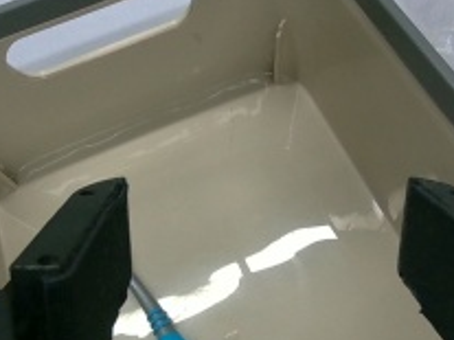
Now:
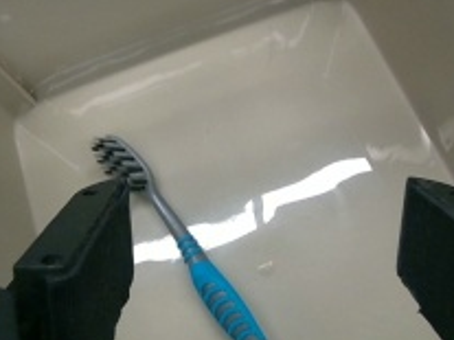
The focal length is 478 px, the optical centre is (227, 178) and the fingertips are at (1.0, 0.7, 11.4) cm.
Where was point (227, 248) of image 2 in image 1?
[193, 320]
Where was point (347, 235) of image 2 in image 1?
[308, 302]
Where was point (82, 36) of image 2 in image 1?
[58, 125]
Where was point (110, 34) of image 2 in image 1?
[85, 122]
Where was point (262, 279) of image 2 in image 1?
out of view
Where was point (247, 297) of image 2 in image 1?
out of view
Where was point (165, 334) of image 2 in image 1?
out of view
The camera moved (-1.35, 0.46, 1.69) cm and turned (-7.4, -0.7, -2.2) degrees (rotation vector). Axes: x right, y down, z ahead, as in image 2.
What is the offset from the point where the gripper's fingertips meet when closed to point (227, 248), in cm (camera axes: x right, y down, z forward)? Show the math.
Match in image 1: (193, 320)
Lens distortion: small
Corrected for the turn = (193, 320) rotated by (7.4, 0.7, 2.2) degrees = (196, 254)
Shift in x = 196 - 227 = -31 px
Pixels from centre = 196 - 227 = -31 px
Depth = (focal length × move right - pixels from centre × move ahead) / shift = (478 × (-1.35) - (-31) × 1.69) / (-31) = (-645.3 - (-52.39)) / (-31) = -592.91 / (-31) = 19.1 cm
Right of the camera = (x - centre x) × depth / focal length = (227 - 227) × 19.1 / 478 = 0.0 cm
Down from the camera = (y - centre y) × depth / focal length = (248 - 178) × 19.1 / 478 = 2.8 cm
Offset = (right, down, depth) - fingertips = (0.0, 2.8, 19.1) - (1.0, 0.7, 11.4) = (-1.0, 2.1, 7.7) cm
If I closed now, would that point be between the fingertips? no
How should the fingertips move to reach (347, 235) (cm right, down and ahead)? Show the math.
Match in image 1: (308, 302)
Lens distortion: small
Corrected for the turn = (308, 302) rotated by (7.4, 0.7, 2.2) degrees = (308, 241)
Shift in x = 308 - 347 = -39 px
Pixels from centre = 308 - 227 = 81 px
Depth = (focal length × move right - pixels from centre × move ahead) / shift = (478 × (-1.35) - 81 × 1.69) / (-39) = (-645.3 - 136.89) / (-39) = -782.19 / (-39) = 20.1 cm
Right of the camera = (x - centre x) × depth / focal length = (347 - 227) × 20.1 / 478 = 5.0 cm
Down from the camera = (y - centre y) × depth / focal length = (235 - 178) × 20.1 / 478 = 2.4 cm
Offset = (right, down, depth) - fingertips = (5.0, 2.4, 20.1) - (1.0, 0.7, 11.4) = (4.0, 1.7, 8.7) cm
If I closed now, would that point be between the fingertips? no
